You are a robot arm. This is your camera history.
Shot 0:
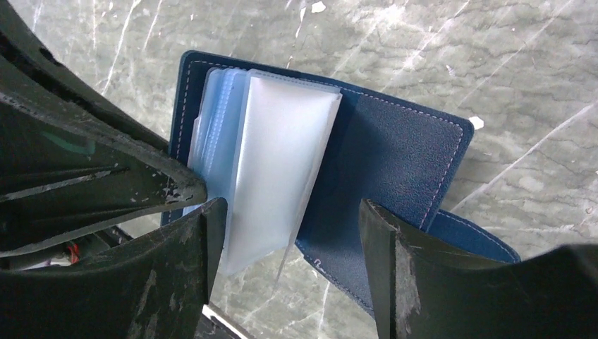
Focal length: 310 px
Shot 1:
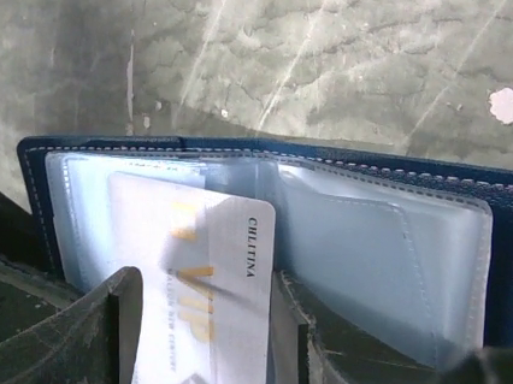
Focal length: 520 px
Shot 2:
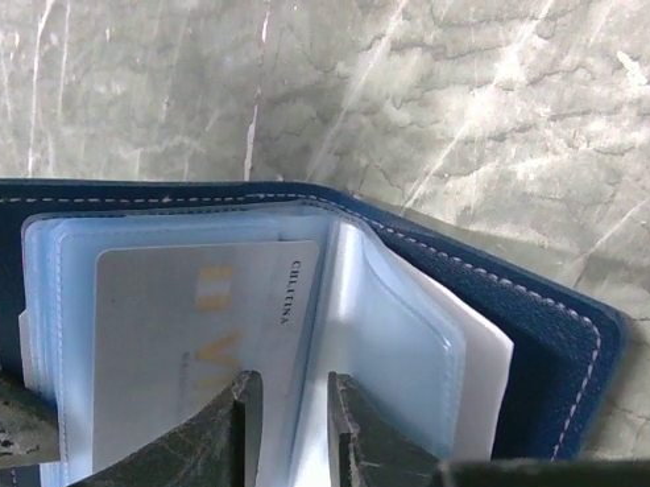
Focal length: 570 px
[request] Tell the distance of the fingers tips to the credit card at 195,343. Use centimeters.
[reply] 3.0
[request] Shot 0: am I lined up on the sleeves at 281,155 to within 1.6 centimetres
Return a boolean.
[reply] False
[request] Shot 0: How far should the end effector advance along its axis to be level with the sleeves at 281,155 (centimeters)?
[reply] 1.0
